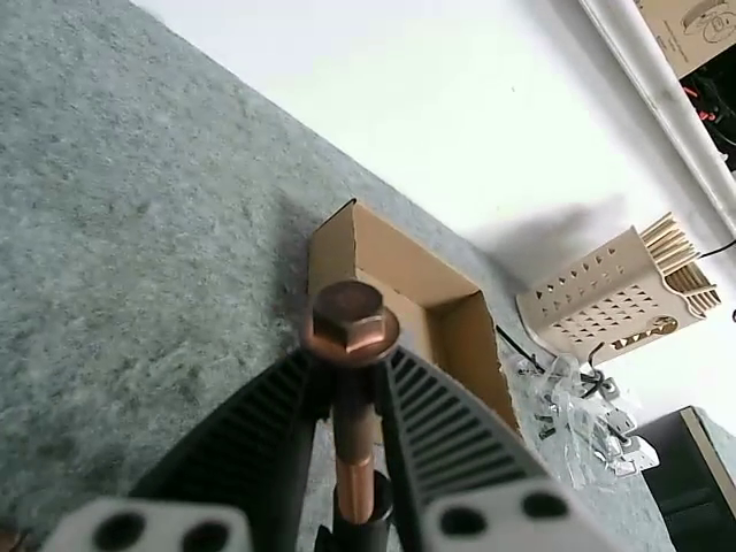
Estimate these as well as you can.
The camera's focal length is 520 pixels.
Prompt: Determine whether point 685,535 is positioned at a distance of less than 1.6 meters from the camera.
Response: Yes.

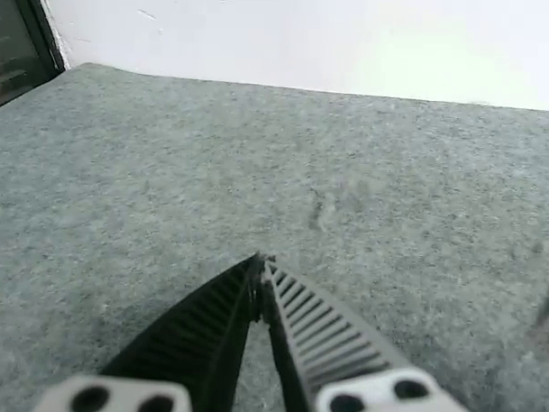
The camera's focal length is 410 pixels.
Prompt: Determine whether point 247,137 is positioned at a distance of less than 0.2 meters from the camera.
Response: No.

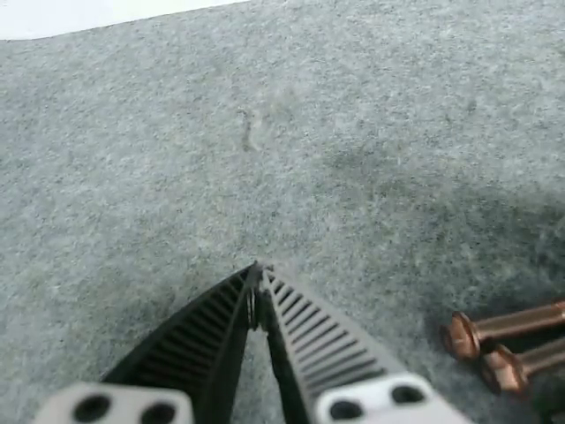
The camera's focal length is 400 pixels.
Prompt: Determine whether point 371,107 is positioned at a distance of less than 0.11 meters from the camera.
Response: No.

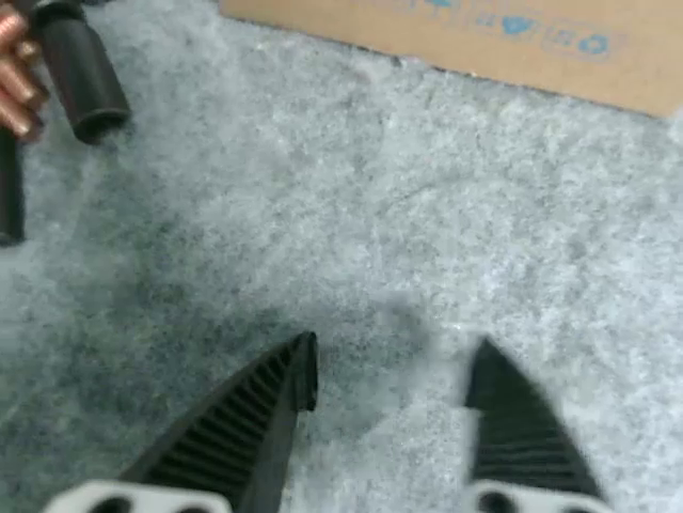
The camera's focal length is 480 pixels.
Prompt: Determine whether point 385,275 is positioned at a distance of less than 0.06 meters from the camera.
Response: No.

